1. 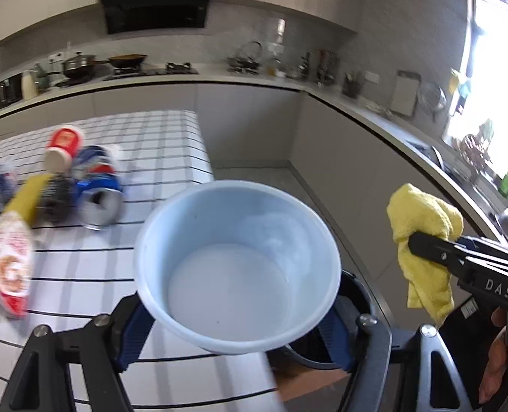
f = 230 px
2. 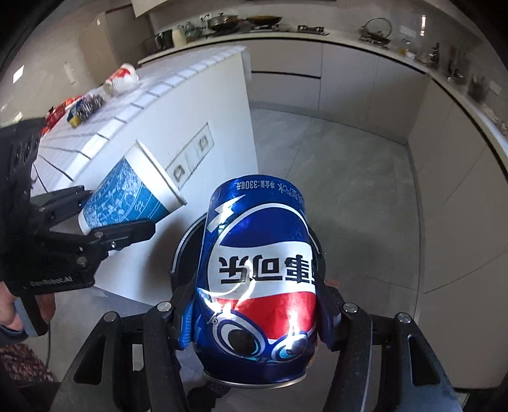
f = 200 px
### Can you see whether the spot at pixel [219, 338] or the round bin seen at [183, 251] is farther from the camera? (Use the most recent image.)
the round bin seen at [183, 251]

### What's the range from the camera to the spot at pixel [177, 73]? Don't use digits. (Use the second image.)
two hundred ninety-four millimetres

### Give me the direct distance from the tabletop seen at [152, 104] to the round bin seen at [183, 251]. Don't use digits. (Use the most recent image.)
two hundred fifty-two millimetres

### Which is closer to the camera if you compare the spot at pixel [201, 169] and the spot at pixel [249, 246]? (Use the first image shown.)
the spot at pixel [249, 246]

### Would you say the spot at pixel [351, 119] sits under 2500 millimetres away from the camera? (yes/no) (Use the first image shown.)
yes

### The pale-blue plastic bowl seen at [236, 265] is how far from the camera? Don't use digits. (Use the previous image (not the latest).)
one hundred nineteen millimetres

